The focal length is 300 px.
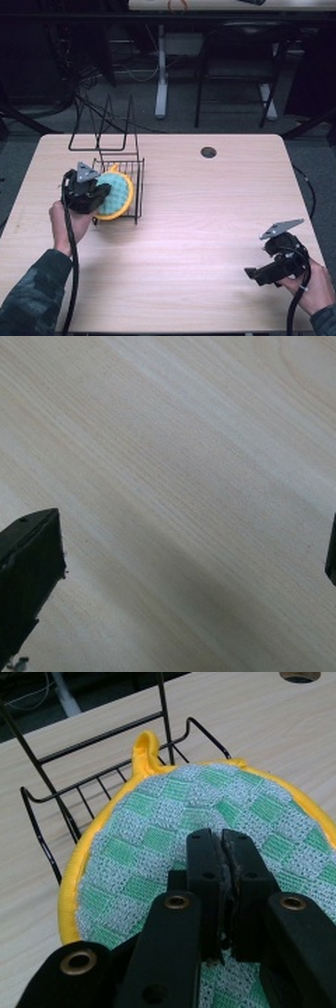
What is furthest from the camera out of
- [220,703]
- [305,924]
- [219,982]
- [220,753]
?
[220,703]

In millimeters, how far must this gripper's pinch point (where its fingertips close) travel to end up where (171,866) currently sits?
20

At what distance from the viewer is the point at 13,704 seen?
161.9cm

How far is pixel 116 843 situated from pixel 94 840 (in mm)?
12

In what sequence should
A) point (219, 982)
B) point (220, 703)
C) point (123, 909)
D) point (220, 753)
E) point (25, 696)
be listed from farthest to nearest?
point (25, 696), point (220, 703), point (220, 753), point (123, 909), point (219, 982)

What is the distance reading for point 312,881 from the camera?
4.26 inches

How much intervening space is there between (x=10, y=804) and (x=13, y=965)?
15.3 centimetres

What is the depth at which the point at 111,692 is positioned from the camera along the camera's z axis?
160.6 centimetres

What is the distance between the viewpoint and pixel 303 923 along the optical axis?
0.209ft

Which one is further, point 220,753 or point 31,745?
point 31,745

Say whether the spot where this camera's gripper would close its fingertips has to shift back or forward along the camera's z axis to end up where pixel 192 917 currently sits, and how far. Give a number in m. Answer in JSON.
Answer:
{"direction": "back", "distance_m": 0.045}

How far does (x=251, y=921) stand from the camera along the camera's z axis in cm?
8.0

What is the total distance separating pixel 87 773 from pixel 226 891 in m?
0.25

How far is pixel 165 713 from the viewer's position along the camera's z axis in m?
0.24

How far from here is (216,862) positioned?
0.09 m

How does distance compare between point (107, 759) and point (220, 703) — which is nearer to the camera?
point (107, 759)

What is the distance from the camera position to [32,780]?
31.1cm

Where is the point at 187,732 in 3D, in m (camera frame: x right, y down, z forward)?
(0.017, -0.092, 0.260)

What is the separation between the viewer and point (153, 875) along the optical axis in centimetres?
12.2

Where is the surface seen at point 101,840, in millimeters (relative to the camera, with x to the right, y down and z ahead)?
(-29, 0, 136)

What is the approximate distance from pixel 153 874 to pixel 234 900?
4.7cm

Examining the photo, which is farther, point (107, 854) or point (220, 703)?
point (220, 703)

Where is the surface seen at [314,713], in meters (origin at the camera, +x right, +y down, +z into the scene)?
(0.157, -0.136, 0.314)

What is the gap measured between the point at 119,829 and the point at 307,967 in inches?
3.97

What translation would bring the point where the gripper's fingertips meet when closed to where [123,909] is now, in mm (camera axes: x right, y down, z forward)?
(-35, 19, 4)

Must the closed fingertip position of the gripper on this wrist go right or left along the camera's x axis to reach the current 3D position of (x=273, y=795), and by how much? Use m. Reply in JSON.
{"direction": "right", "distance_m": 0.030}

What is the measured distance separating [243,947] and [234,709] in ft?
1.03
